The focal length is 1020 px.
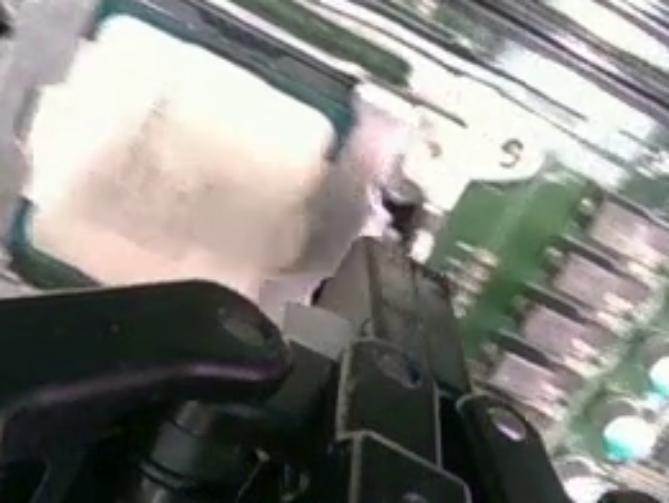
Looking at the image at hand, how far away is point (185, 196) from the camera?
0.168m

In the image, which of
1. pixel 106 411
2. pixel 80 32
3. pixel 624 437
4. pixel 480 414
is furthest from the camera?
pixel 624 437

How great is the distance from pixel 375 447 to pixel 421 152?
80mm

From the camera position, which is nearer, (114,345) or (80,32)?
(114,345)

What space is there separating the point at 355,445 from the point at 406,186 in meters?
0.081

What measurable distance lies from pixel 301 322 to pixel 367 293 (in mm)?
14

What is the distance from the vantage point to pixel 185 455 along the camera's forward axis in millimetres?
104

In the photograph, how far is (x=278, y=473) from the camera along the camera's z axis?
0.363 ft

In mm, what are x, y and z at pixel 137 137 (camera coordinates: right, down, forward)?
(-32, -18, 165)

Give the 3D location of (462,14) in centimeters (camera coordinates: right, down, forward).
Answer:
(2.0, -3.7, 16.3)

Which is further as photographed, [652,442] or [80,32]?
[652,442]

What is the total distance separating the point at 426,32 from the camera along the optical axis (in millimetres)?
164

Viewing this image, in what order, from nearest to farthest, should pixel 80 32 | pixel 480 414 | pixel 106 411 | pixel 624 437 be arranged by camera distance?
pixel 106 411
pixel 480 414
pixel 80 32
pixel 624 437

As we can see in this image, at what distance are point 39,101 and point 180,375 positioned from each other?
0.081m

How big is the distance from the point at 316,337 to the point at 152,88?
56 millimetres

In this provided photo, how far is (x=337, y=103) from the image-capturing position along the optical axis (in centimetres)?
16.4

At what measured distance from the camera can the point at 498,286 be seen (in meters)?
0.182

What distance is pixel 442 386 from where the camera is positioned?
130 millimetres

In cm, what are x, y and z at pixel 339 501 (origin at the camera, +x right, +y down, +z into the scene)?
(0.0, 2.2, 8.9)

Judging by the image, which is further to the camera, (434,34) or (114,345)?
(434,34)

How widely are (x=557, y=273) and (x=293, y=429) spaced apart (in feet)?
0.259

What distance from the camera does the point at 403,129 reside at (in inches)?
6.55

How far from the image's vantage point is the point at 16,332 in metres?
0.091
